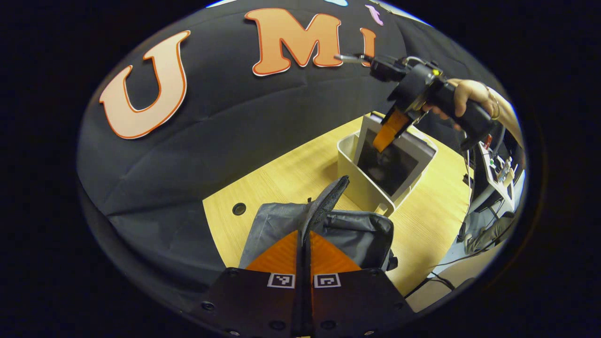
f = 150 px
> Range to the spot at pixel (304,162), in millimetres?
616 millimetres
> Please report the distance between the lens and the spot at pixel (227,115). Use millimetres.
376 millimetres
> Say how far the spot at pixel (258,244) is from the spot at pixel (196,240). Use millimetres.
358 millimetres
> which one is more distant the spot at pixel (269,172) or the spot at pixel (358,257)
the spot at pixel (269,172)
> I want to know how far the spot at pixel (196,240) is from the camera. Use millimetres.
466 millimetres
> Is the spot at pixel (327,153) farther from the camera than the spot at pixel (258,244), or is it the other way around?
the spot at pixel (327,153)
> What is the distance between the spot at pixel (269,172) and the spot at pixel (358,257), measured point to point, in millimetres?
468 millimetres
